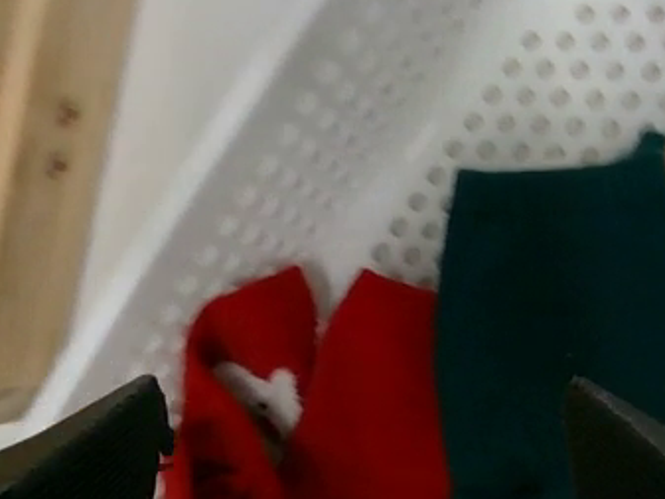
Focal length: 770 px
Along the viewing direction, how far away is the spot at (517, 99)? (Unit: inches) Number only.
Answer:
11.1
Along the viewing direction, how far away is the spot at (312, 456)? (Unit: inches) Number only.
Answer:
10.4
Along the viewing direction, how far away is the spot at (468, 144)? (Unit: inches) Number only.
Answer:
11.2
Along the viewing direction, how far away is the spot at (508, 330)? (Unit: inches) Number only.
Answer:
10.0
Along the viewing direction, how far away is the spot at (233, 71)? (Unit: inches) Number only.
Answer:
12.8
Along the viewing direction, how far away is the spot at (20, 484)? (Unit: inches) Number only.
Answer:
3.6
